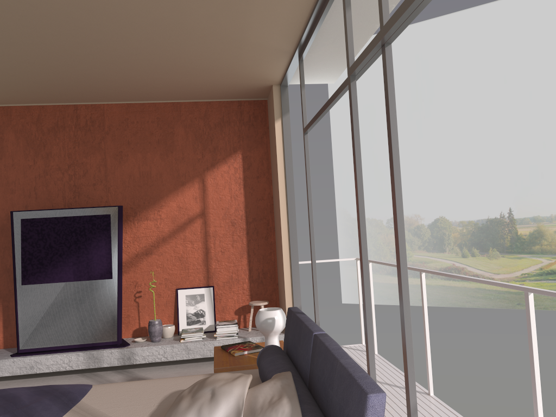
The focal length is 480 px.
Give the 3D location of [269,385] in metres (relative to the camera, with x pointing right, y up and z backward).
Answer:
(-0.04, -0.79, -2.13)

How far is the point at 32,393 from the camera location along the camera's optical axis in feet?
9.32

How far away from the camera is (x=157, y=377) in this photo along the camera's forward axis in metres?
5.04

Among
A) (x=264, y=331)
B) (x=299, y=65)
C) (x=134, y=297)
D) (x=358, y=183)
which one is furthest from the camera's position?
(x=134, y=297)

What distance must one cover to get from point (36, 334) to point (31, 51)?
2967 mm

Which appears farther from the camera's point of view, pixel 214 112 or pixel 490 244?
pixel 490 244

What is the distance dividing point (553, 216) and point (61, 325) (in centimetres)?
1888

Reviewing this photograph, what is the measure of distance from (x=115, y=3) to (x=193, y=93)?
7.59 feet

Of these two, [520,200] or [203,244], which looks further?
[520,200]

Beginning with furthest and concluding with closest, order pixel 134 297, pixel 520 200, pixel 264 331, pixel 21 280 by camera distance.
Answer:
pixel 520 200 → pixel 134 297 → pixel 21 280 → pixel 264 331

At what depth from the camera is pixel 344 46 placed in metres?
4.55

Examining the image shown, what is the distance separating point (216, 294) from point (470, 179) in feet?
56.3

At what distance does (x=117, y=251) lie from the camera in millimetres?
5449

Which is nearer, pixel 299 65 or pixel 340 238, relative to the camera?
pixel 299 65

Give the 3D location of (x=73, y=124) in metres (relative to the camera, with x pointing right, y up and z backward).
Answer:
(-2.49, 1.02, -5.86)

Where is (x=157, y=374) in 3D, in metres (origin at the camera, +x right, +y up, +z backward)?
(-1.29, -1.78, -5.16)

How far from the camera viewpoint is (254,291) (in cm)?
605

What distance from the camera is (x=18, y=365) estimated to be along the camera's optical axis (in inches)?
201

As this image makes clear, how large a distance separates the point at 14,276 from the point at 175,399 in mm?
3531

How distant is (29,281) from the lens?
529cm

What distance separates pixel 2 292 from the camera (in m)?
5.66

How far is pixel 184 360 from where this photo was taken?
18.5 ft

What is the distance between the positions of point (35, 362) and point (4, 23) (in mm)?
3420
